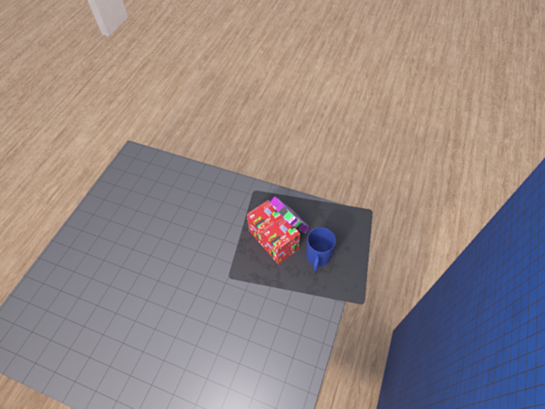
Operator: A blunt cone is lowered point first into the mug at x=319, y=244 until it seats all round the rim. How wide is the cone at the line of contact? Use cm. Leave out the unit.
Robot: 7.0
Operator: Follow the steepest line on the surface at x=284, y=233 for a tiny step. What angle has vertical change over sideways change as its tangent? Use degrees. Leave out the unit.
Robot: 0
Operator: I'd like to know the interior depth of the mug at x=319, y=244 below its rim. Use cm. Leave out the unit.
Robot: 8.6
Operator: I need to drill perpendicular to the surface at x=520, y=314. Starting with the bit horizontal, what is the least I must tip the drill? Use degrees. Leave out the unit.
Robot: 0
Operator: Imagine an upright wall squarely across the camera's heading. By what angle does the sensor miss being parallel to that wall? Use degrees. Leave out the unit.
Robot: 57
